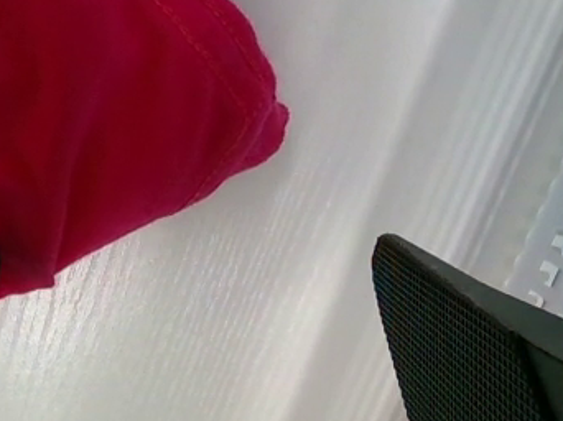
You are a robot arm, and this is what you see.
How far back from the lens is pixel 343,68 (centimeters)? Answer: 17.6 cm
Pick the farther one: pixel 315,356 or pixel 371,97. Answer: Pixel 315,356
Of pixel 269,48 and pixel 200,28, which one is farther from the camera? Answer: Pixel 269,48
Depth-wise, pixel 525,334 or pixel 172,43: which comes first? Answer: Pixel 525,334
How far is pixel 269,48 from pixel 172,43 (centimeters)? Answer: 4.2 cm
